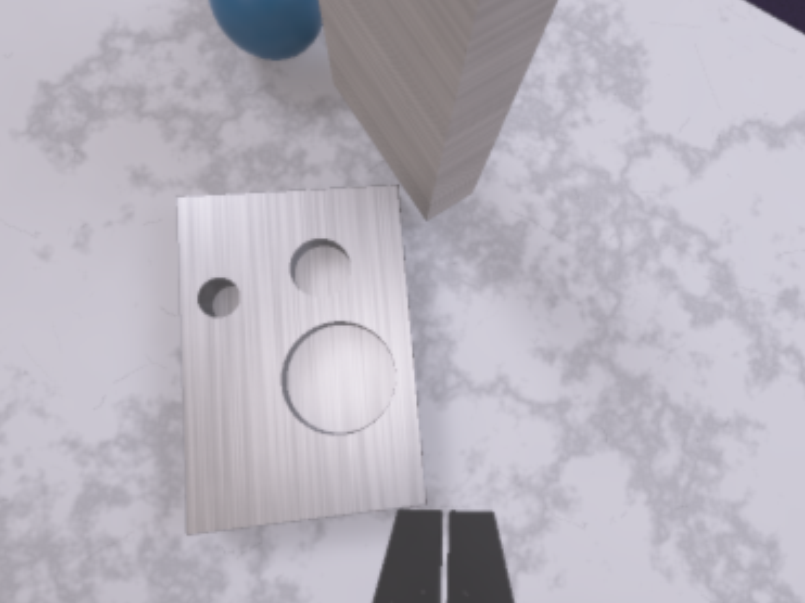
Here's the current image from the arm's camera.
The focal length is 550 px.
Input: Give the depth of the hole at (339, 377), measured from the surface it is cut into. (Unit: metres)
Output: 0.011
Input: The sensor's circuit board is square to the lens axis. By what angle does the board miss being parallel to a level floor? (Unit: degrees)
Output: 9
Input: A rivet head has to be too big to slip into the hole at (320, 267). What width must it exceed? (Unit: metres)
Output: 0.020
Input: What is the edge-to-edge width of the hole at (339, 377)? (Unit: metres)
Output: 0.037
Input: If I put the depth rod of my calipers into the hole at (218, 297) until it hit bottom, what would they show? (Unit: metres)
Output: 0.016
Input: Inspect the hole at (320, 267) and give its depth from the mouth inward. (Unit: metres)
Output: 0.010
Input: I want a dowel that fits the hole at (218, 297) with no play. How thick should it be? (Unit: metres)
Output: 0.013
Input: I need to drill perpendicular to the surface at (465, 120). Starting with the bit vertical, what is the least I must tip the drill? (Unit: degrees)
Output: 90
